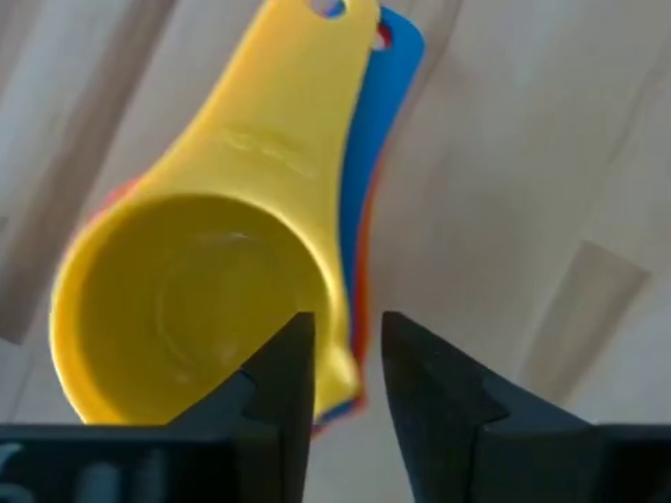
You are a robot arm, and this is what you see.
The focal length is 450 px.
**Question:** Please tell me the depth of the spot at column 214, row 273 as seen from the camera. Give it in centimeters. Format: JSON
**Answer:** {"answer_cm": 13.9}

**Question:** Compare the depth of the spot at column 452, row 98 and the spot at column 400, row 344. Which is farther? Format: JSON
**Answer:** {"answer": "spot at column 452, row 98"}

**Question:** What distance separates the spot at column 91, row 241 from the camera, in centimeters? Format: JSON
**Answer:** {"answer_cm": 10.2}

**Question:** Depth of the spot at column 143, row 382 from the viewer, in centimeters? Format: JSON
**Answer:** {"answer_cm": 11.9}

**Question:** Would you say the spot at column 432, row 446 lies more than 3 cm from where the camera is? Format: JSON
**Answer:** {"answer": true}

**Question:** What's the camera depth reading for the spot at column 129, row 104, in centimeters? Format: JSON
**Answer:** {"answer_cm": 16.6}

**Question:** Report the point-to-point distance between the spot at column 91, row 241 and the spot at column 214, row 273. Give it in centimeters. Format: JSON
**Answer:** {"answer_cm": 4.2}

